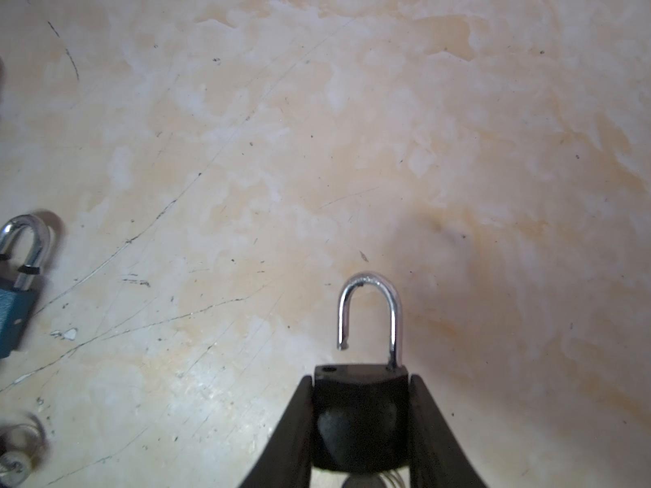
Can you tell how far point (519, 136) is from the camera? No need to be exact.
15 centimetres
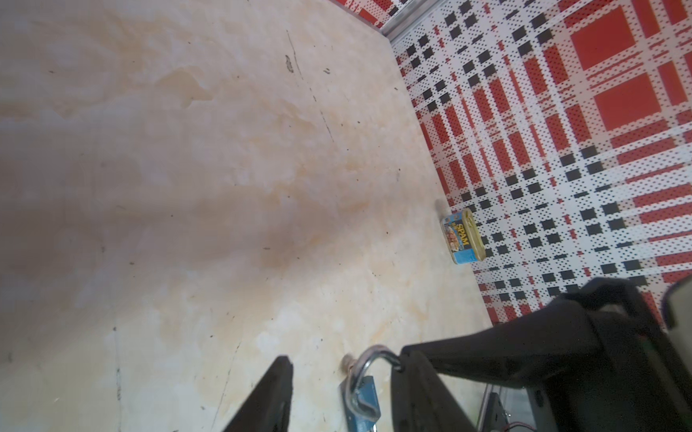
Can you tell how far point (260, 191) is from the camera? No need to be exact.
25 centimetres
